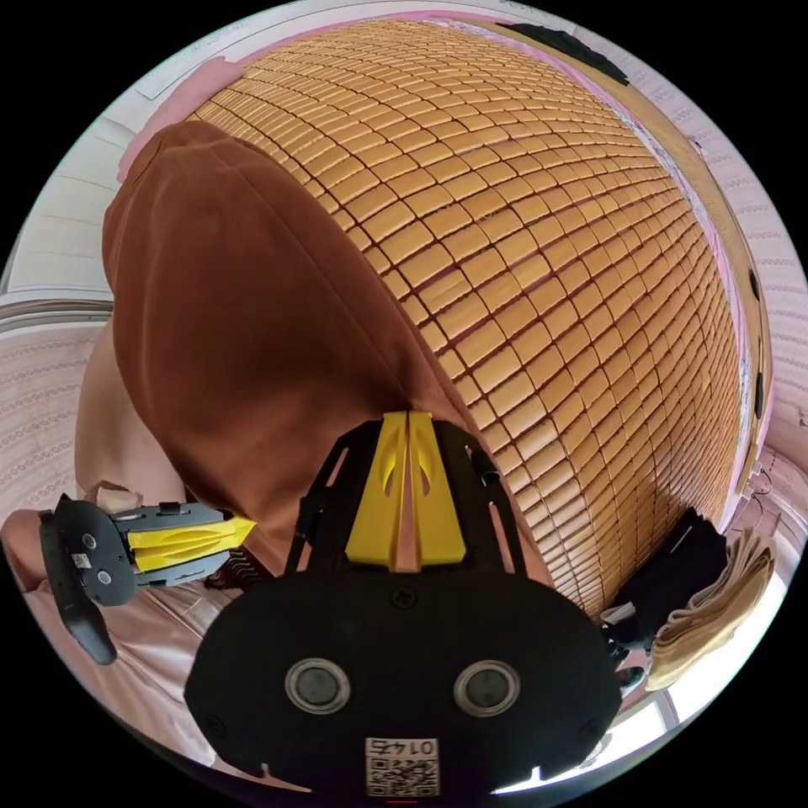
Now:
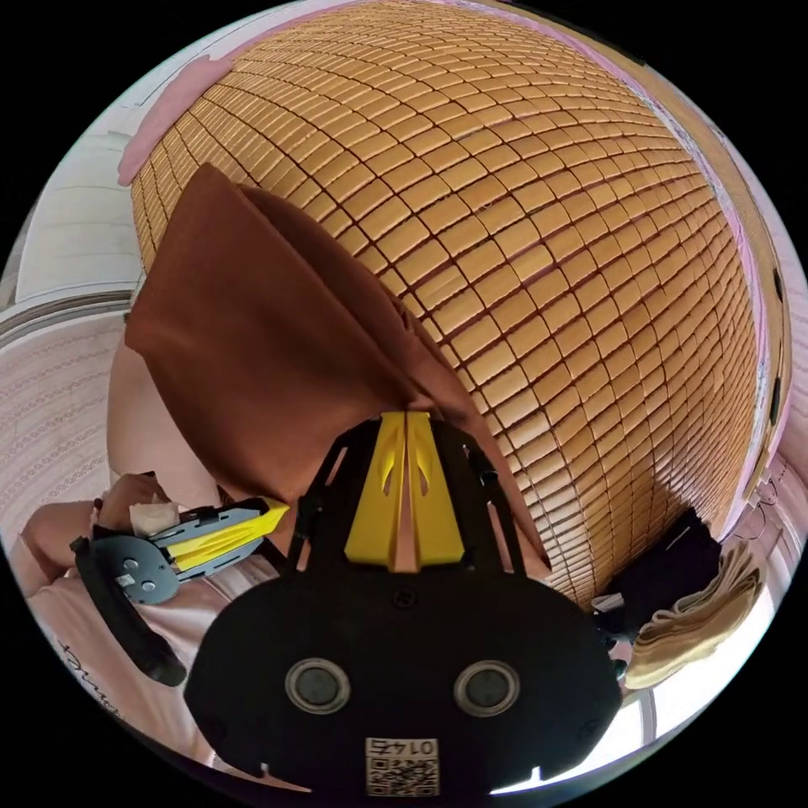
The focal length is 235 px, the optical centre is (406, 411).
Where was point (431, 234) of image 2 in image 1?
[435, 238]
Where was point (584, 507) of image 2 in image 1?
[593, 518]
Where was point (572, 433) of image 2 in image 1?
[579, 440]
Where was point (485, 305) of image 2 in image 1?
[489, 310]
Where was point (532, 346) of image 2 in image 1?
[536, 351]
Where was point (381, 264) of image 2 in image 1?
[384, 265]
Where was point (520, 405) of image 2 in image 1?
[527, 412]
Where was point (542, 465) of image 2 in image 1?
[551, 476]
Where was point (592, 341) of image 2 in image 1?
[590, 346]
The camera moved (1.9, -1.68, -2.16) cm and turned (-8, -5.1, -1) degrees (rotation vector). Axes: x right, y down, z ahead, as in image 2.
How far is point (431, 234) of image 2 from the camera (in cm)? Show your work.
Match in image 1: (435, 238)
Lens distortion: too large to triangulate
Depth by eye ≈ 16.0 cm
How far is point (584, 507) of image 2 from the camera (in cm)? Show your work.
Match in image 1: (593, 518)
Lens distortion: too large to triangulate
Depth by eye ≈ 23.1 cm
